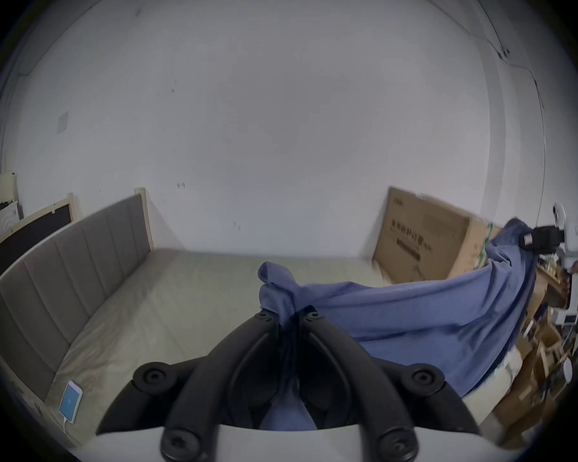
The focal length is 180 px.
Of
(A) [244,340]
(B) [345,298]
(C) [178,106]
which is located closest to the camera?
(A) [244,340]

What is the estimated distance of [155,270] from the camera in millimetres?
784

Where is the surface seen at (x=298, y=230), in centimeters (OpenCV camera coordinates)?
(5.4, -0.2, 107.6)

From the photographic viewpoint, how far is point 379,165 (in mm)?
982

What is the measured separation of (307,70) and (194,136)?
0.713 meters

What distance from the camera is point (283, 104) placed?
80.2 centimetres

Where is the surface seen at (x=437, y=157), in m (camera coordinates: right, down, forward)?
(1.107, -0.537, 0.984)

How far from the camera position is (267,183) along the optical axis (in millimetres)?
957

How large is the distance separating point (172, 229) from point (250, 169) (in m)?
0.609

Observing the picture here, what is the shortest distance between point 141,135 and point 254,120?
69.5cm

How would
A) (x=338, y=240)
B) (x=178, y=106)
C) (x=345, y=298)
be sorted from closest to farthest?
1. (x=345, y=298)
2. (x=178, y=106)
3. (x=338, y=240)

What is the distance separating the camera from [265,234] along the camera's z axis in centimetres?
106.3

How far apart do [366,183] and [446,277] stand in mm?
694

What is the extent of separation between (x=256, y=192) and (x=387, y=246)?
2.854 feet

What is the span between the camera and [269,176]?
0.943 m

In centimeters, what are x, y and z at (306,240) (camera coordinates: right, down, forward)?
(10.9, 6.1, 110.8)

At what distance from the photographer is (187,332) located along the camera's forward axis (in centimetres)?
50.4

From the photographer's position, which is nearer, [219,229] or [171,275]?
[171,275]

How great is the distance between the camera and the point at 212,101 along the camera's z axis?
0.744 metres

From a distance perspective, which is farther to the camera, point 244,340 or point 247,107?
point 247,107

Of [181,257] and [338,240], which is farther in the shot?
[338,240]

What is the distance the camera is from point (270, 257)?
1.058 m

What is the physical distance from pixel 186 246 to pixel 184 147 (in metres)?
0.601
